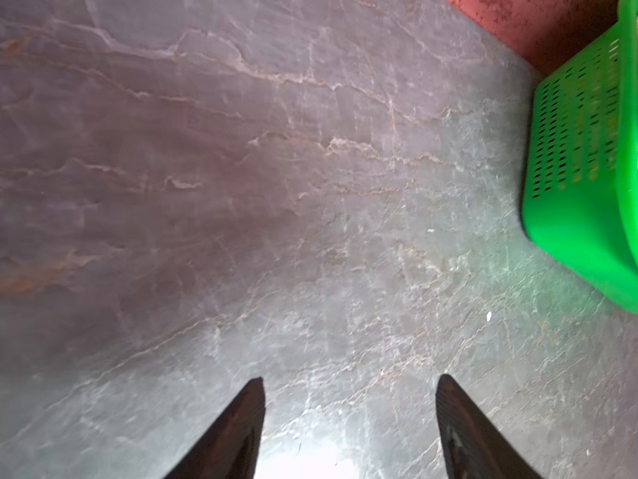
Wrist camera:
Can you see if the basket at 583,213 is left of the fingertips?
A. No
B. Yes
A. No
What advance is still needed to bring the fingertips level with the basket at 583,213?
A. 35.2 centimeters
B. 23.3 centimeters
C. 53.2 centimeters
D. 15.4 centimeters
D. 15.4 centimeters
